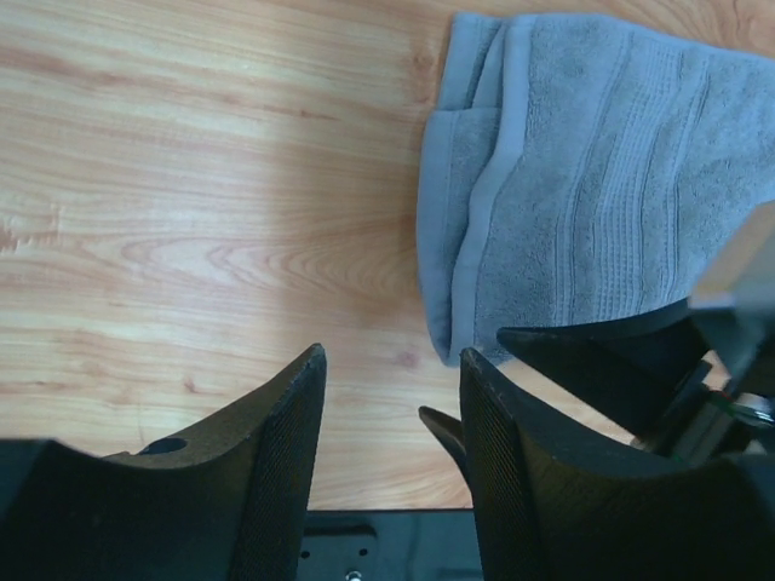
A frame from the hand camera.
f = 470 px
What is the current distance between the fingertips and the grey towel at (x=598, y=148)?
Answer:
8.3 inches
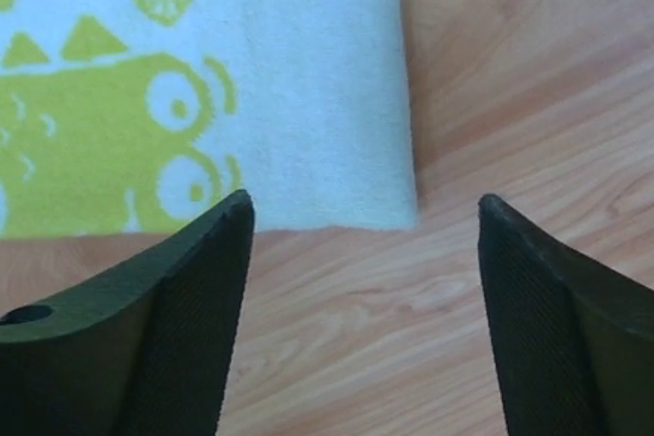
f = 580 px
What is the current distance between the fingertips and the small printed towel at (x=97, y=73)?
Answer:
5.7 inches
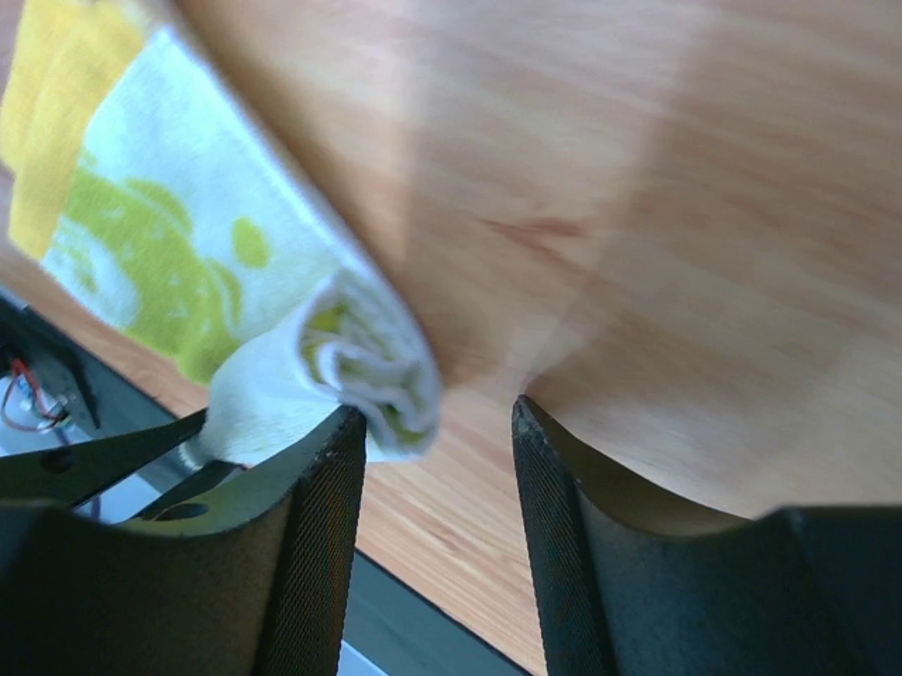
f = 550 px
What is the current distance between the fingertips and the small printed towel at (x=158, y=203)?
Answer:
4.2 inches
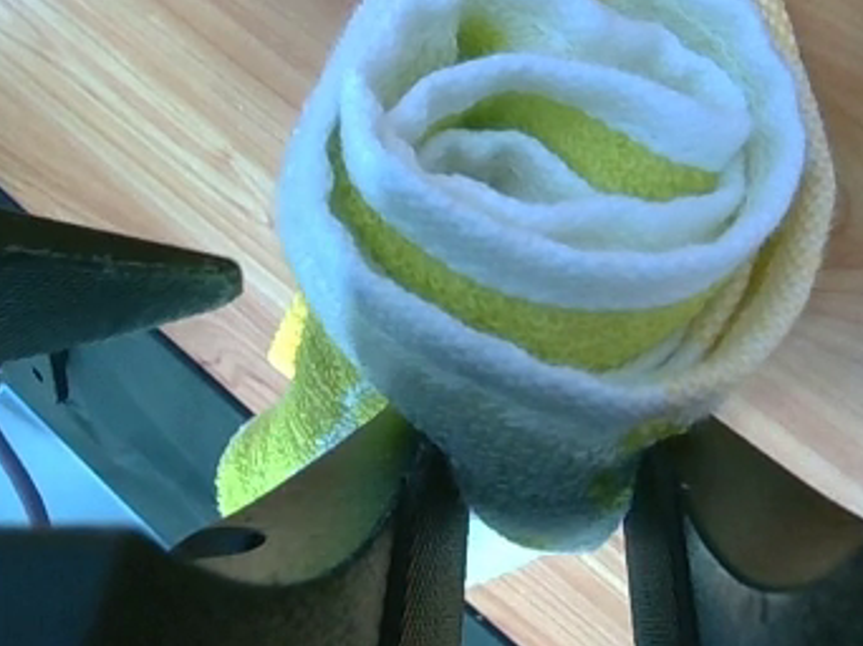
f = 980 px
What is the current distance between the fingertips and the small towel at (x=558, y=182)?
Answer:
2.3 inches
